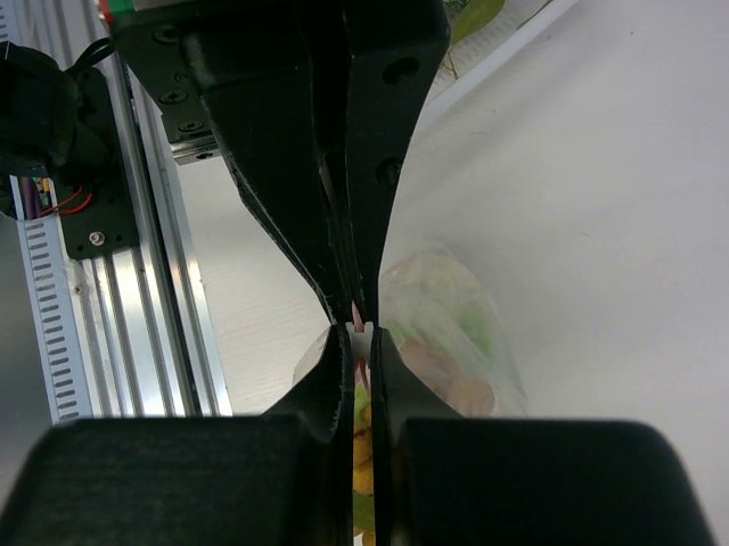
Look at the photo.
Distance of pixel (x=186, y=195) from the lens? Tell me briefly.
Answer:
The range from the camera to pixel (x=186, y=195) is 18.0 inches.
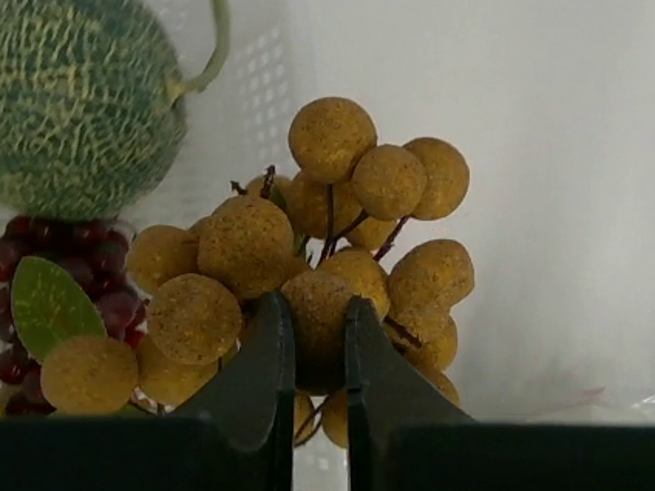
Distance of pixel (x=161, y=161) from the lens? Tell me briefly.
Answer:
The range from the camera to pixel (x=161, y=161) is 11.6 inches.
